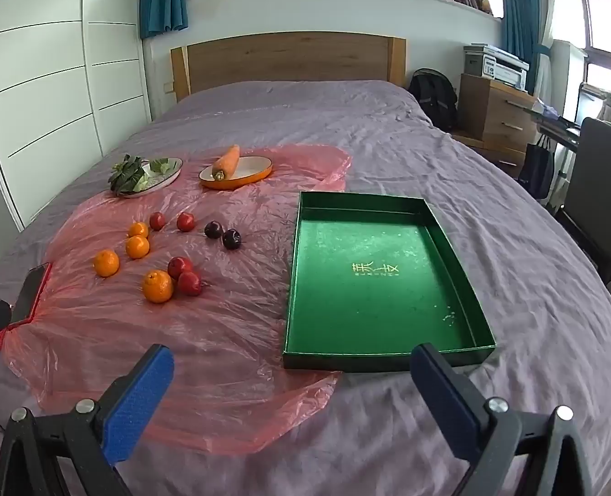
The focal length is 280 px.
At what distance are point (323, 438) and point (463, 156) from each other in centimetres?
86.9

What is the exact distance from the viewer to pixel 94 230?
0.439 metres

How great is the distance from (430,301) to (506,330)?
4.30 inches

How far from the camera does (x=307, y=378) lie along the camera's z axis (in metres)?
0.240

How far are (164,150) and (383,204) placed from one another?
2.370ft

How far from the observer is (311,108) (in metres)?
1.198

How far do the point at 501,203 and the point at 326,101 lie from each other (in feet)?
3.372

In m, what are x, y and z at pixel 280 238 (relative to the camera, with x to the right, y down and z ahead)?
(-0.036, -0.014, 0.414)

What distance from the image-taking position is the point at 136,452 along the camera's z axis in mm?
168

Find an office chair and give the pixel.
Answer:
(610,213)

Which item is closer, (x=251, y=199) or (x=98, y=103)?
(x=251, y=199)

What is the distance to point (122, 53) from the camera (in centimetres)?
120.4

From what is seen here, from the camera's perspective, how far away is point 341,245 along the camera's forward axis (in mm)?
404

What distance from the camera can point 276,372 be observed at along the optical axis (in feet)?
0.813

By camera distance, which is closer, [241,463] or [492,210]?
[241,463]

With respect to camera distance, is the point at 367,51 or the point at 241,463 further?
the point at 367,51

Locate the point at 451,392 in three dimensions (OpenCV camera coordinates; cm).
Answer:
(4.5, 4.3, 6.8)

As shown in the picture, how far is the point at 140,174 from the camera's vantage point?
1.881 ft
